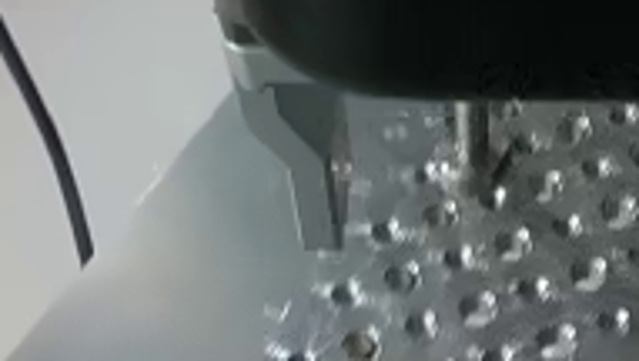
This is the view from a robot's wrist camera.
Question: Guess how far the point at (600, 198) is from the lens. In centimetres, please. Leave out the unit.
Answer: 24.9

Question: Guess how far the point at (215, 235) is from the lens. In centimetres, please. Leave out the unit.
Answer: 25.9

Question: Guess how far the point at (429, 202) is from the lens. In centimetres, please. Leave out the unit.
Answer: 25.6

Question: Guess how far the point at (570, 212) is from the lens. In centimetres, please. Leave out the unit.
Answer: 24.8

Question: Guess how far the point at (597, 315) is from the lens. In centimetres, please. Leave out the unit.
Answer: 23.0

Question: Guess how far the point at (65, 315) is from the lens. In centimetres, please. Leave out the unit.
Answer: 25.1

